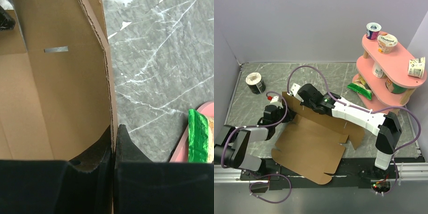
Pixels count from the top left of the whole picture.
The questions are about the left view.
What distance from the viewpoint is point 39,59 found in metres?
0.24

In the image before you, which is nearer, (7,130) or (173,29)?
(7,130)

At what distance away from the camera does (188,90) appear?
45.3 centimetres

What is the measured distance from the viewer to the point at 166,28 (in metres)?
0.38

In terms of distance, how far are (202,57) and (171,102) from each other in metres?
0.15

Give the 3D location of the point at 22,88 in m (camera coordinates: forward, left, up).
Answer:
(0.268, 0.117, 0.026)

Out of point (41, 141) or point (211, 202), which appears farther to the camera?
point (41, 141)

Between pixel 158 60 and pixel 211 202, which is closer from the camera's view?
pixel 211 202

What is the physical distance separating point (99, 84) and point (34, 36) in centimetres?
12.7

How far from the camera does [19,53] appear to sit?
25.8 centimetres

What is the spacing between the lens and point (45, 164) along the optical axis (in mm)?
35

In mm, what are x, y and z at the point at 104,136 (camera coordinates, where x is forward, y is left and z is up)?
(113, 1, -18)

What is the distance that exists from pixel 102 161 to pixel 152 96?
0.34 metres

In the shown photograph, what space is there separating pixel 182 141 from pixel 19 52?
0.40 m

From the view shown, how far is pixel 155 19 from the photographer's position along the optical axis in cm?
36.5

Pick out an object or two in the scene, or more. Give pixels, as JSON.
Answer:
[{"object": "cardboard", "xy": [40, 88]}]

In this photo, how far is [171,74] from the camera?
1.364 ft

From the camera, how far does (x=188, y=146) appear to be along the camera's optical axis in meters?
0.42
